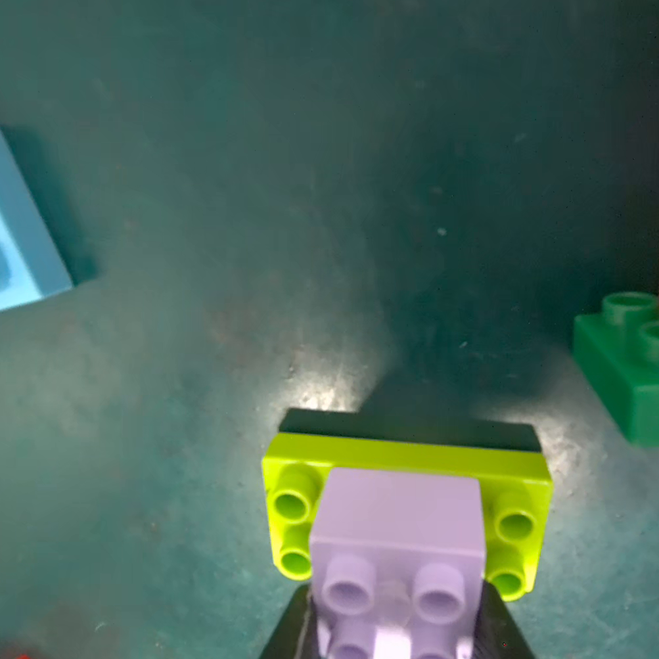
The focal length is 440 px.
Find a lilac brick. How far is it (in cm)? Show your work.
Position in the image: (397, 550)
Opposite edges: (314, 569), (482, 583)
Span in the image = √((482 − 314)² + (583 − 569)²) = 169 px
Real span ≈ 3.1 cm
Distance = focal length × real span ÷ span in the image = 440 × 3.1 ÷ 169 = 8.1 cm
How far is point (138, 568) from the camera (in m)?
0.130
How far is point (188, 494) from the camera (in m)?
0.118
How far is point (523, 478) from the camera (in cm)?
9.4
